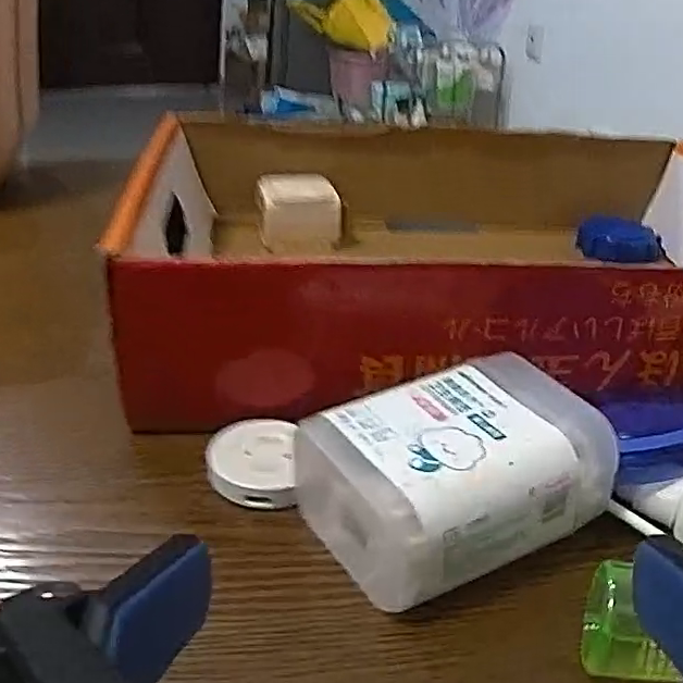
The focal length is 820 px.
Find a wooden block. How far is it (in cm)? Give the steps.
Location: (300, 209)
Opposite edges: (260, 216), (344, 213)
Size in the image = √((344 - 260)² + (216 - 213)²) = 84 px
Physical size ≈ 4.7 cm
Distance from the camera = focal length × physical size / size in the image = 820 × 4.7 / 84 = 45.9 cm
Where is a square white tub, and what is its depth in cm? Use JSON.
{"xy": [452, 470], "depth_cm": 22.2}
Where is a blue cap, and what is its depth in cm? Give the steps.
Location: (616, 241)
Opposite edges: (576, 236), (662, 245)
Size in the image = √((662 - 576)² + (245 - 236)²) = 86 px
Physical size ≈ 5.5 cm
Distance from the camera = focal length × physical size / size in the image = 820 × 5.5 / 86 = 52.4 cm
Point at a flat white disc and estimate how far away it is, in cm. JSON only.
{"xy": [257, 464], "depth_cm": 26.9}
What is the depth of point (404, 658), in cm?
21.4
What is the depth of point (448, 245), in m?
0.489
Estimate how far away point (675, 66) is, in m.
1.320
